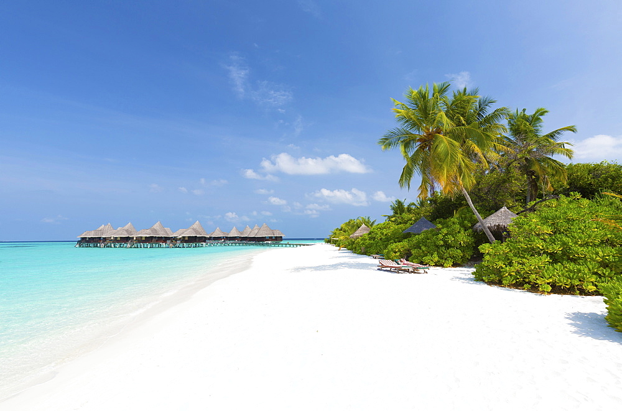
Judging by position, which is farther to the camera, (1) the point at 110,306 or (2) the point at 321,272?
(2) the point at 321,272

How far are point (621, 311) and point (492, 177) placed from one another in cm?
1054

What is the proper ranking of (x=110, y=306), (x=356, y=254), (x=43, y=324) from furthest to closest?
(x=356, y=254), (x=110, y=306), (x=43, y=324)

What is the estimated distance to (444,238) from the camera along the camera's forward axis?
37.3 feet

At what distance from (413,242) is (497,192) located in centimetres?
516

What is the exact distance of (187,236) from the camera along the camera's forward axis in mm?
49531

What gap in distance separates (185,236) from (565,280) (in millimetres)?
52520

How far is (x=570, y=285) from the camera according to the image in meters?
5.93

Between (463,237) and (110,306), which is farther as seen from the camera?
(463,237)

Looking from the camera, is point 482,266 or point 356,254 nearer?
point 482,266

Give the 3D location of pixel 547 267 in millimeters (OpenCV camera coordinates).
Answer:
(5570, 1464, 6242)

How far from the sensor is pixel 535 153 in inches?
547

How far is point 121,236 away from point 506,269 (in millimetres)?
58887

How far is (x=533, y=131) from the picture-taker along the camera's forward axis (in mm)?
17297

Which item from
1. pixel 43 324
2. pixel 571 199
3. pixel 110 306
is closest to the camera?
pixel 43 324

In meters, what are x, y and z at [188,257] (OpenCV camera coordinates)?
(-12.38, 5.20, 26.73)

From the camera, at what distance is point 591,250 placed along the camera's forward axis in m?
6.09

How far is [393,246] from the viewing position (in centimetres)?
1302

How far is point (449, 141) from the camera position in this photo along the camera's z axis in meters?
10.1

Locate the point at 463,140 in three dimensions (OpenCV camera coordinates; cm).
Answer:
(641, -275, 1117)

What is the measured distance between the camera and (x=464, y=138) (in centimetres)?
1112

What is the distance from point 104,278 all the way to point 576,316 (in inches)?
658

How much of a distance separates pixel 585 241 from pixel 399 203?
25375 mm
